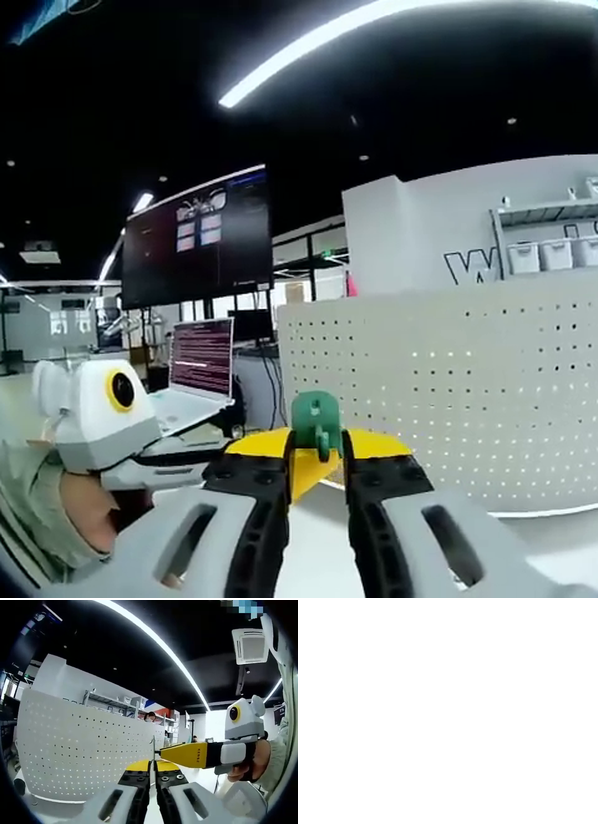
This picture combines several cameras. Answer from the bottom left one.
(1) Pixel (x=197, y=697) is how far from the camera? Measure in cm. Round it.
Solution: 413
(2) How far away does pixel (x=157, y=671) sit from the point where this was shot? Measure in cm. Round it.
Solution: 269
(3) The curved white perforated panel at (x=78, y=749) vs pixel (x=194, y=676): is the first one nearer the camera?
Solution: Yes.
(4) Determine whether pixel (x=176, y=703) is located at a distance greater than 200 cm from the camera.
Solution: Yes.
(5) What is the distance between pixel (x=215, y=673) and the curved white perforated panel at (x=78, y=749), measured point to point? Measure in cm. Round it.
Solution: 334
